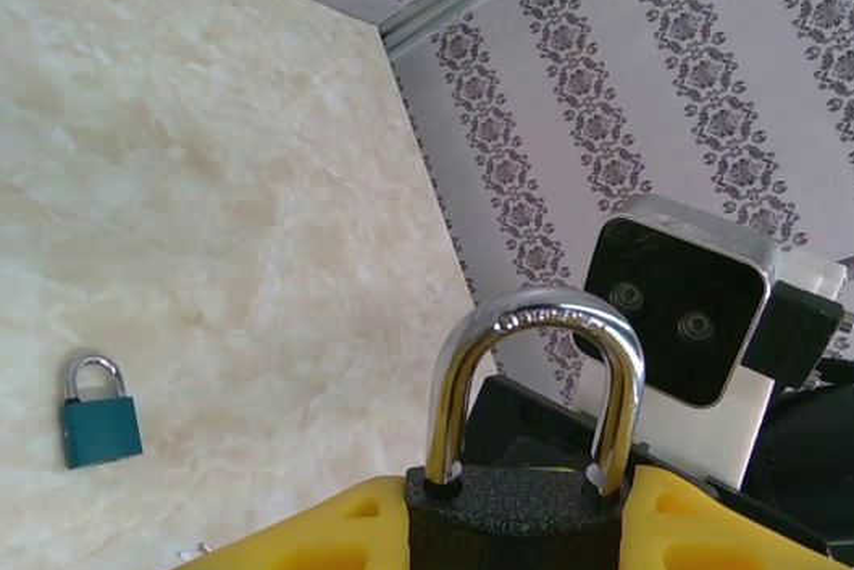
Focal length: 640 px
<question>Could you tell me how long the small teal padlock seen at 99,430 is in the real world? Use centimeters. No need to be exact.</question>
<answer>6 cm.</answer>
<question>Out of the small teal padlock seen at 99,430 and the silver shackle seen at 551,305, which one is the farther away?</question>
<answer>The small teal padlock.</answer>
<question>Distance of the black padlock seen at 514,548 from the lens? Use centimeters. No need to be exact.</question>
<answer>8 cm.</answer>
